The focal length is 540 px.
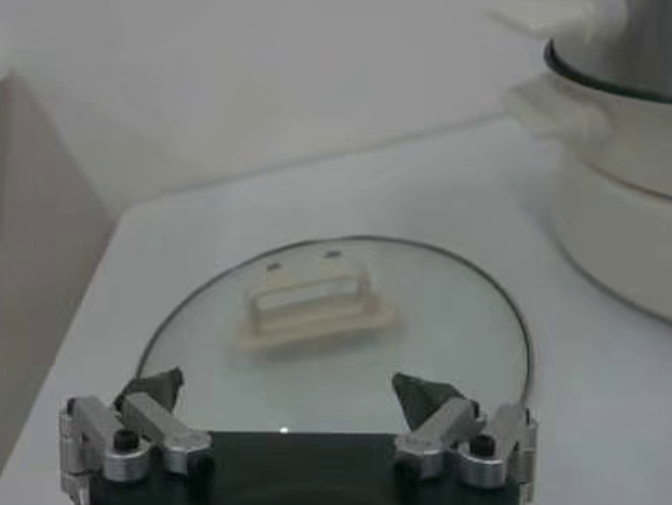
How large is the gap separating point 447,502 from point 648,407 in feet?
0.765

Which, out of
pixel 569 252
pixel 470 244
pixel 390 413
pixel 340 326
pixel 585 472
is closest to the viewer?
pixel 585 472

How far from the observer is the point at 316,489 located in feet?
0.461

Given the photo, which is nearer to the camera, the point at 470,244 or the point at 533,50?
the point at 470,244

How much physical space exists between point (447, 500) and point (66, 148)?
2.079ft

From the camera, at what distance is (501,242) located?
1.536 feet

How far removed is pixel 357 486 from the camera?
144mm

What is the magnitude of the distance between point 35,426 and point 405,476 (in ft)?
1.098

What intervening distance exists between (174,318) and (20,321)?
1.488 feet

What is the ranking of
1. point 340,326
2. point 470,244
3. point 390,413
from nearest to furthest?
point 390,413 → point 340,326 → point 470,244

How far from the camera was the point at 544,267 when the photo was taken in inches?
17.07

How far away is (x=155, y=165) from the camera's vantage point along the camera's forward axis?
25.66 inches

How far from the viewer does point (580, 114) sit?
1.087ft

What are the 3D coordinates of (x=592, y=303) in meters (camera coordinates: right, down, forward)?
(0.174, 0.035, 0.394)

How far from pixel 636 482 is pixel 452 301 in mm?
162

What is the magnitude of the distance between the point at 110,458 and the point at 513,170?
505 mm

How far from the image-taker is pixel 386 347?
387 millimetres

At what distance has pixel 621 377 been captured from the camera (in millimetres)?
341

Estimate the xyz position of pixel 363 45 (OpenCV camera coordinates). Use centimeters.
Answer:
(3.0, -23.1, 61.0)

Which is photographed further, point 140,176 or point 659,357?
point 140,176

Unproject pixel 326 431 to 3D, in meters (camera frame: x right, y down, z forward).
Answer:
(-0.007, 0.111, 0.337)

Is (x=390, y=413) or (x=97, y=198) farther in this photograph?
(x=97, y=198)

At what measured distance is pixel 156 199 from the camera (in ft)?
2.166
